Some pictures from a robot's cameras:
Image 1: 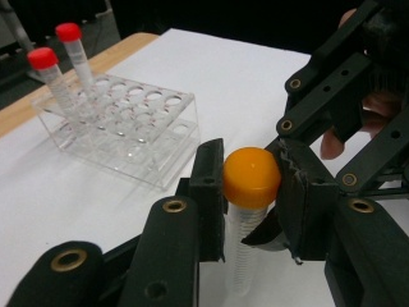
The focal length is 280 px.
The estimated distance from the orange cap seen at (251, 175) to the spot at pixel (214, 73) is 0.383 m.
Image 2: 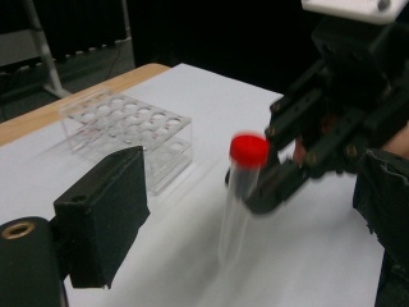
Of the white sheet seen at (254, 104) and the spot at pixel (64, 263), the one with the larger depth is the white sheet seen at (254, 104).
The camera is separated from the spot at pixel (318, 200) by 0.345 m.
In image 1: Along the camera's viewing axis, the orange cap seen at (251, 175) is 0.098 m out.
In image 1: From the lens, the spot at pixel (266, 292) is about 0.216 m away.
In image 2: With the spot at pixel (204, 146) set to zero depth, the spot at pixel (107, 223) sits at -0.347 m.
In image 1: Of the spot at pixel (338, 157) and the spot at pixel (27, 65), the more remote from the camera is the spot at pixel (27, 65).
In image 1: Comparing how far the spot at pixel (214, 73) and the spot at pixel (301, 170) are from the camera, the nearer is the spot at pixel (301, 170).
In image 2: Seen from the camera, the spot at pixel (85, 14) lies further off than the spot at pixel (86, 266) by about 2.114 m.
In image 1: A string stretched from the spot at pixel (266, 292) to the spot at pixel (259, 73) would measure 0.333 m.
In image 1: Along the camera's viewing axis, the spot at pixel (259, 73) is 0.444 m out.
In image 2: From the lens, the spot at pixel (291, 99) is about 0.202 m away.
